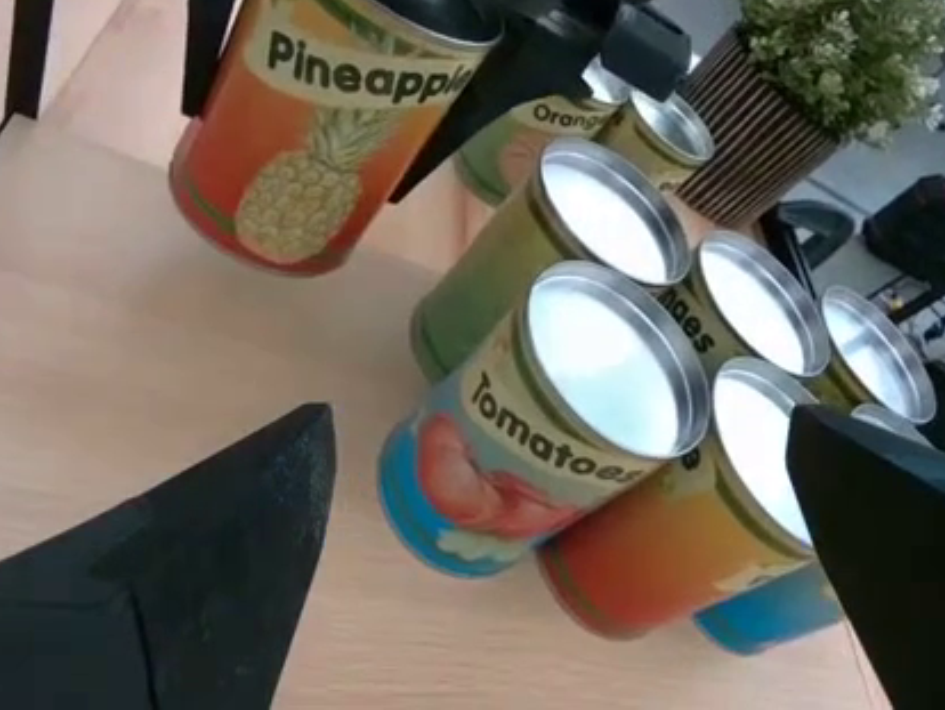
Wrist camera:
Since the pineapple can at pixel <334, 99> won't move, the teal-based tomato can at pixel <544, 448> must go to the left in the image to meet it.
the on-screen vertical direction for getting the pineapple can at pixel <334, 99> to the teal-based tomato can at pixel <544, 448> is down
